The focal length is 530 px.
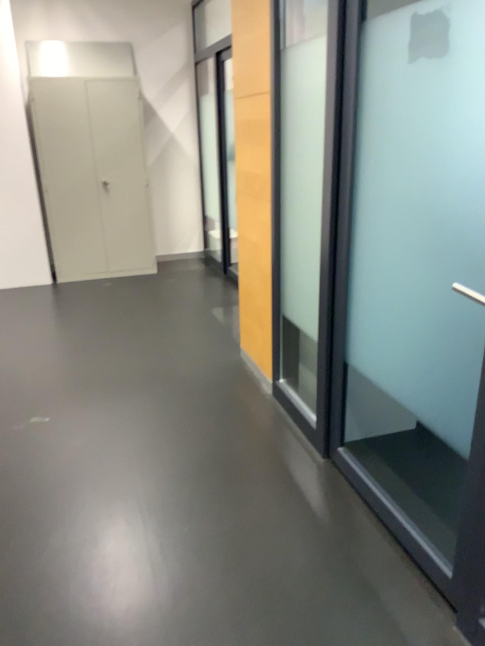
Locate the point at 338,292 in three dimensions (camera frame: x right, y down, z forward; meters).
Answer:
(0.37, -0.09, 2.05)

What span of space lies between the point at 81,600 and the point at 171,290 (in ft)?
11.3

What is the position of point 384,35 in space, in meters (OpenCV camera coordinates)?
(0.59, -1.16, 2.18)

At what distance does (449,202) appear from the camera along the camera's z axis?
1.44 meters

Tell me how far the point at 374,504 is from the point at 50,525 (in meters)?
1.24

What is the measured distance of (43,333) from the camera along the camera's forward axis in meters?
3.96

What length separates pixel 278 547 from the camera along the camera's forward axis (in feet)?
6.23

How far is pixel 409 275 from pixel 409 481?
104 centimetres

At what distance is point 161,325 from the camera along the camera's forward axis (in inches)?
160

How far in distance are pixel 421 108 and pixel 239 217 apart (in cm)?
170

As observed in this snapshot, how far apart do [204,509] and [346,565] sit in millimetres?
584

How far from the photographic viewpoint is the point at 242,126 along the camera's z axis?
2.91 meters

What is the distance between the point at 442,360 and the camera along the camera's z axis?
1.56 meters

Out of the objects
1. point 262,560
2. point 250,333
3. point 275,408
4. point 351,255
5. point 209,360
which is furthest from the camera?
point 209,360

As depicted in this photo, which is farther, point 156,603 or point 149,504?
point 149,504

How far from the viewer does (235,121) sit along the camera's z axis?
294 cm

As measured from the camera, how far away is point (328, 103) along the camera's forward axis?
1879mm

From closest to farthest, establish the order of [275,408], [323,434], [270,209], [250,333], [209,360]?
[323,434] → [270,209] → [275,408] → [250,333] → [209,360]

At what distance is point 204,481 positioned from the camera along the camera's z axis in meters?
2.27

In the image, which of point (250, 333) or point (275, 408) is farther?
point (250, 333)

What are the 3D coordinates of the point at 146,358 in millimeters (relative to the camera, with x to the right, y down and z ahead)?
(-625, 280, 3496)

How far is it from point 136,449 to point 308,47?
76.3 inches
